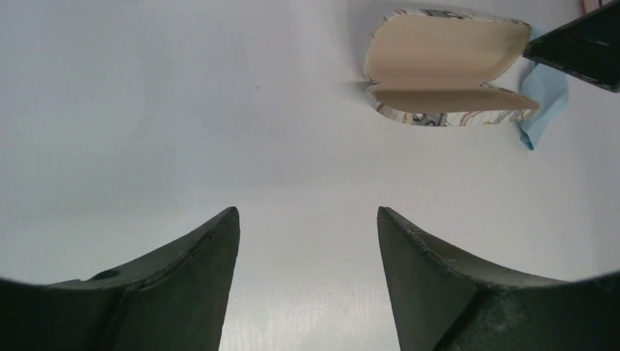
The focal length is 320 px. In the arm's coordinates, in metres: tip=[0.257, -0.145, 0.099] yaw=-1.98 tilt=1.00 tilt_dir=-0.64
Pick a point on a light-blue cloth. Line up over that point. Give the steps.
Light-blue cloth: at (545, 84)
Going straight down, the gripper lands at: (267, 210)
Gap right in the image ≈ 0.285 m
Gap up in the image ≈ 0.126 m
Image right, in the arm's axes = (cos(yaw), sin(yaw)) = (cos(-1.98), sin(-1.98)) = (-0.398, -0.917)
Image up, in the arm's axes = (-sin(yaw), cos(yaw)) = (0.917, -0.398)
Move = gap right * image right + gap up * image up = 0.285 * (-0.398, -0.917) + 0.126 * (0.917, -0.398) = (0.002, -0.311) m
Target = tip + move = (0.257, -0.145) + (0.002, -0.311) = (0.259, -0.456) m
Length of the move = sqrt(0.002^2 + (-0.311)^2) = 0.311 m
Lined up before moving (within 0.02 m)? 0.311 >= 0.02, so no
